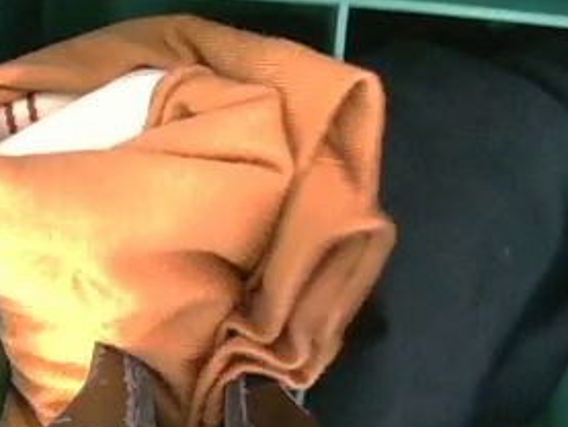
Q1. is the spot at pixel (x=534, y=335) nearer to camera compared to the spot at pixel (x=249, y=46)
(Y/N)
A1. N

Q2. The spot at pixel (x=333, y=302) — depth? (Unit: metres)
A2. 0.115

Q3. What's the distance to the spot at pixel (x=284, y=362) from the camera position? (Unit: metres)
A3. 0.111

Q4. depth of the spot at pixel (x=5, y=193)
(Unit: metres)
A4. 0.105

Q5. what is distance between the spot at pixel (x=333, y=302) and the spot at pixel (x=5, y=193)
(Unit: metres)
A5. 0.048

Q6. Tell me the distance from the camera to the spot at pixel (x=31, y=339). (Unit: metres)
A6. 0.121

Q7. distance from camera to the spot at pixel (x=331, y=228)? (Unit: metres)
A7. 0.108

Q8. The spot at pixel (x=534, y=335) and the spot at pixel (x=331, y=228): distance? (Unit: metres)
A8. 0.065

